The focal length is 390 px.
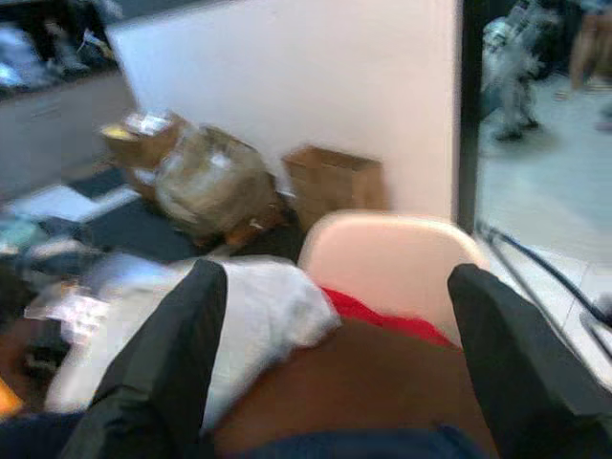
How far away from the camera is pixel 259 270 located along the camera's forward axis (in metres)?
0.415

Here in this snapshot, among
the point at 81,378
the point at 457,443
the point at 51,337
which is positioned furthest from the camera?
the point at 51,337

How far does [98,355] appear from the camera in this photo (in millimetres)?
343

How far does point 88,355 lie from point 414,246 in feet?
1.148

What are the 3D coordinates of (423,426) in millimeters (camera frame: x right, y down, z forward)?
(83, 147, 287)

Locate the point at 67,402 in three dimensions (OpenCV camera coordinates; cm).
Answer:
(-19.9, 14.2, 31.7)

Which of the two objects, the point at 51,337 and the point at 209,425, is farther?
the point at 51,337

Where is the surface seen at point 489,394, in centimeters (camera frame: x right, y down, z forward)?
(3.6, 3.4, 7.9)

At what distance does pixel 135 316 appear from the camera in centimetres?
37.0

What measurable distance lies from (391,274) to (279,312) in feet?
0.518

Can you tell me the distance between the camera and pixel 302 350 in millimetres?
370

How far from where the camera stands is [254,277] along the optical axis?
1.328 feet

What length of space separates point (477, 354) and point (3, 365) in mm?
506

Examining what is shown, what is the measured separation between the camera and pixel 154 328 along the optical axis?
7.5cm

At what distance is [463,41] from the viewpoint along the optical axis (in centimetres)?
104.1

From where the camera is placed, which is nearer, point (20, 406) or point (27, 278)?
point (20, 406)

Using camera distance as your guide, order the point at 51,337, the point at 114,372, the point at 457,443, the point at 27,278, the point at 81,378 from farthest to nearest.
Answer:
the point at 27,278 → the point at 51,337 → the point at 81,378 → the point at 457,443 → the point at 114,372

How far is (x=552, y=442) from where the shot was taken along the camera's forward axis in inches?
2.50

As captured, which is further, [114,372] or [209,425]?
[209,425]

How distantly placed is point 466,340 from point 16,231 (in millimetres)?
1171

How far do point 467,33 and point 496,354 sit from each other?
3.787ft

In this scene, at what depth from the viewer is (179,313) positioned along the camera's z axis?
7.8 centimetres

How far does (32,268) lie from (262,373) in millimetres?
795
